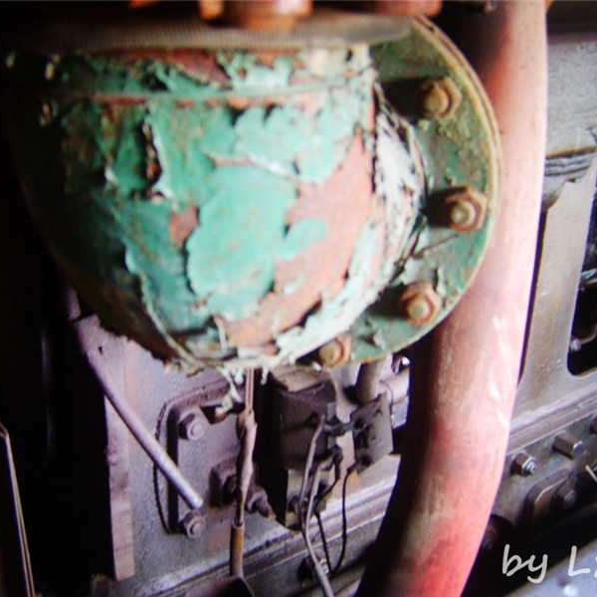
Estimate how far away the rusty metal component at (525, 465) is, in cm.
114.9
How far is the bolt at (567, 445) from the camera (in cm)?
121.5
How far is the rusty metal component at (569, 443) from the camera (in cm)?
121.5
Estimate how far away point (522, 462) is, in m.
1.135
